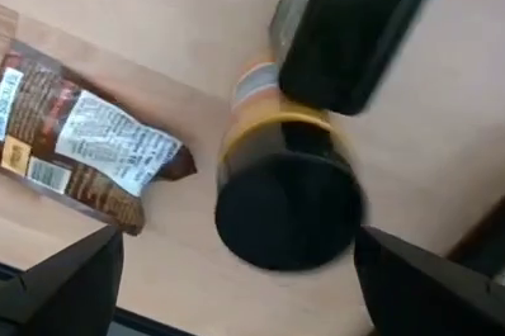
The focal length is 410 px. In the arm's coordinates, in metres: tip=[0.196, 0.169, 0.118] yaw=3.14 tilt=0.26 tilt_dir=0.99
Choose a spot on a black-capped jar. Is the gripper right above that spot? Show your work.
Black-capped jar: pixel (286, 199)
Going straight down, the gripper lands at: (242, 220)
Error right in the picture ≈ 0.011 m
Error up in the picture ≈ 0.008 m
Picture right, in the arm's axes = (cos(yaw), sin(yaw)) = (cos(3.14), sin(3.14)) = (-1.000, 0.002)
Picture up, in the arm's axes = (-sin(yaw), cos(yaw)) = (-0.002, -1.000)
Move = error right * picture right + error up * picture up = 0.011 * (-1.000, 0.002) + 0.008 * (-0.002, -1.000) = (-0.011, -0.008) m
Target = tip + move = (0.196, 0.169) + (-0.011, -0.008) = (0.185, 0.161) m
Length of the move = sqrt((-0.011)^2 + (-0.008)^2) = 0.014 m
Lined up (within 0.02 m)? 0.014 < 0.02, so yes
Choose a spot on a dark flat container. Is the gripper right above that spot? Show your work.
Dark flat container: pixel (358, 17)
Going straight down, the gripper lands at: (242, 220)
Error right in the picture ≈ 0.028 m
Error up in the picture ≈ 0.049 m
Picture right, in the arm's axes = (cos(yaw), sin(yaw)) = (cos(3.14), sin(3.14)) = (-1.000, 0.002)
Picture up, in the arm's axes = (-sin(yaw), cos(yaw)) = (-0.002, -1.000)
Move = error right * picture right + error up * picture up = 0.028 * (-1.000, 0.002) + 0.049 * (-0.002, -1.000) = (-0.028, -0.049) m
Target = tip + move = (0.196, 0.169) + (-0.028, -0.049) = (0.168, 0.120) m
Length of the move = sqrt((-0.028)^2 + (-0.049)^2) = 0.056 m
Lined up (within 0.02 m)? 0.056 >= 0.02, so no
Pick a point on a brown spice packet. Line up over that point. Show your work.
Brown spice packet: pixel (83, 142)
Going straight down, the gripper lands at: (242, 220)
Error right in the picture ≈ -0.092 m
Error up in the picture ≈ -0.035 m (measured parallel to the ground, though from here the point appears above the landing spot)
Picture right, in the arm's axes = (cos(yaw), sin(yaw)) = (cos(3.14), sin(3.14)) = (-1.000, 0.002)
Picture up, in the arm's axes = (-sin(yaw), cos(yaw)) = (-0.002, -1.000)
Move = error right * picture right + error up * picture up = -0.092 * (-1.000, 0.002) + (-0.035) * (-0.002, -1.000) = (0.092, 0.035) m
Target = tip + move = (0.196, 0.169) + (0.092, 0.035) = (0.288, 0.204) m
Length of the move = sqrt(0.092^2 + 0.035^2) = 0.098 m
Already lined up (within 0.02 m)? 0.098 >= 0.02, so no
